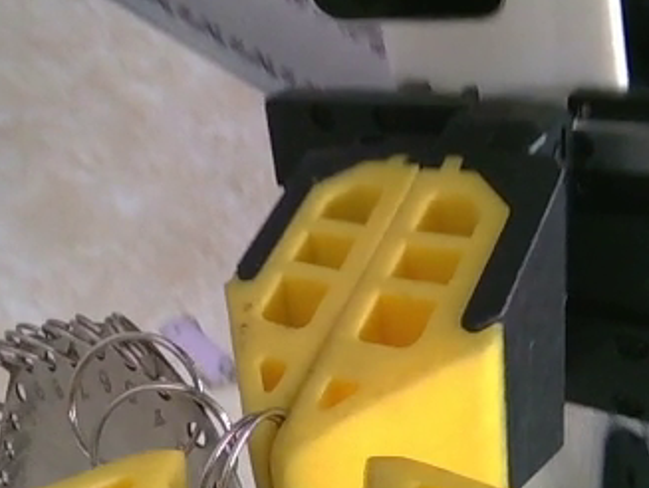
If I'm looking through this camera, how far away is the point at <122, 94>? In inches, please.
approximately 23.5 in
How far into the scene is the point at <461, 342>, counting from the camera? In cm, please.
approximately 11.8 cm
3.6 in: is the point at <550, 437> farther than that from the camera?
yes
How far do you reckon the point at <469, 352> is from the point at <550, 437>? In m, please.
approximately 0.042 m
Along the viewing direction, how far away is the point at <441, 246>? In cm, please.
approximately 13.1 cm
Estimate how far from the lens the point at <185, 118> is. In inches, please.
approximately 24.0 in
